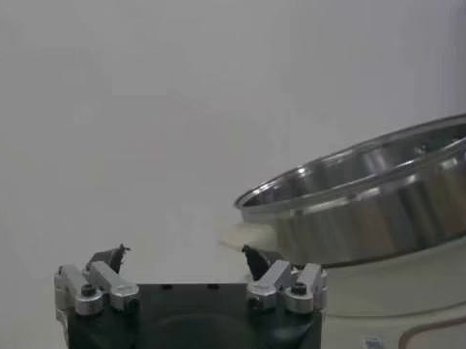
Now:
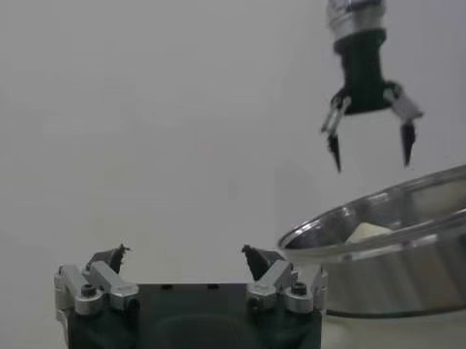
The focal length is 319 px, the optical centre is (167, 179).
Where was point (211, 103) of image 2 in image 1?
[174, 62]
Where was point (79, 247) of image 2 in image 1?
[38, 210]
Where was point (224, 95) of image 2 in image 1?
[188, 53]
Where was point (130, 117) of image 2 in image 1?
[89, 74]
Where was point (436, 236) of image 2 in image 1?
[378, 189]
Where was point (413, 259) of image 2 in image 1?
[357, 211]
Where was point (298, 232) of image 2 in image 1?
[255, 192]
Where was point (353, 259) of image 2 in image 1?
[303, 213]
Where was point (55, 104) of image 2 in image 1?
[6, 58]
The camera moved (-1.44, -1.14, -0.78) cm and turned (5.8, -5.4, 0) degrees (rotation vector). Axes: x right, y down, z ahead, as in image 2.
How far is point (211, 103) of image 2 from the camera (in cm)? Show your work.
Match in image 1: (174, 62)
Lens distortion: small
Without the rotation = (174, 62) rotated by (-5.8, 5.4, 0) degrees = (204, 97)
Disparity in x = 204 - 211 = -7 px, too small to triangulate
Depth ≈ 63.7 cm
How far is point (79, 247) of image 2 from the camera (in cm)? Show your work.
Match in image 1: (38, 210)
Lens distortion: small
Without the rotation = (38, 210) rotated by (-5.8, 5.4, 0) degrees = (70, 241)
Disparity in x = 70 - 79 = -9 px, too small to triangulate
Depth ≈ 61.3 cm
